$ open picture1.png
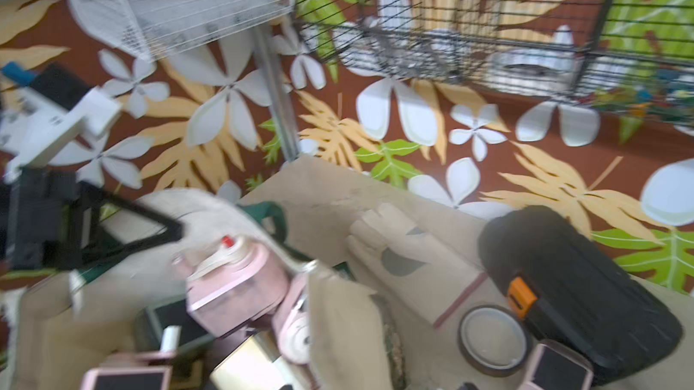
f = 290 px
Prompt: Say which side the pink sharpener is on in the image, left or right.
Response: right

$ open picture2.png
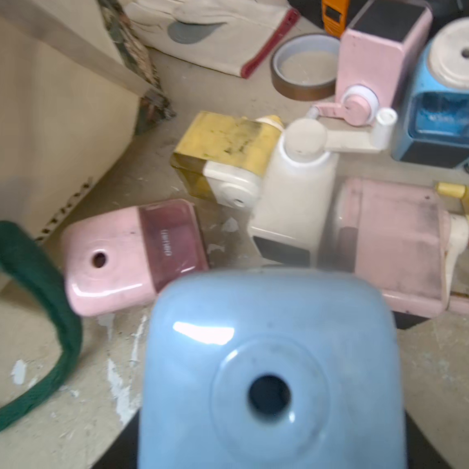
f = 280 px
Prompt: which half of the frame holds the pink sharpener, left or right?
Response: left

